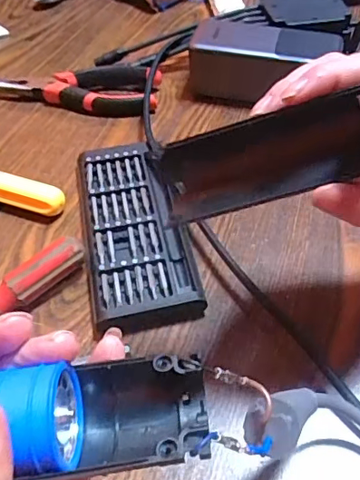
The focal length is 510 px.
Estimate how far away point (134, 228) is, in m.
0.340
